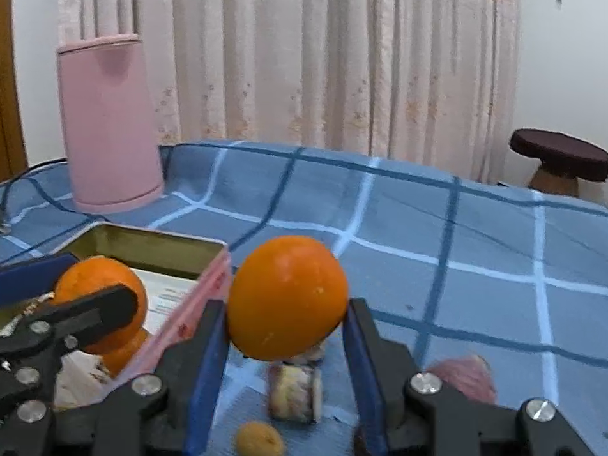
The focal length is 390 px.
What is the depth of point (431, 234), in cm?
39.4
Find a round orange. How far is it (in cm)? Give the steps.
Position in the image: (288, 292)
Edge pixels: (252, 252), (314, 344)
Apparent size = √((314 − 252)² + (344 − 252)²) = 111 px
Real size ≈ 3.2 cm
Depth = focal length × real size / apparent size = 390 × 3.2 / 111 = 11.2 cm
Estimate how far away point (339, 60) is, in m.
1.413
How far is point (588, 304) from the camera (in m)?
0.278
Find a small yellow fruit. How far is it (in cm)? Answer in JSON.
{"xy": [260, 448], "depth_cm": 17.5}
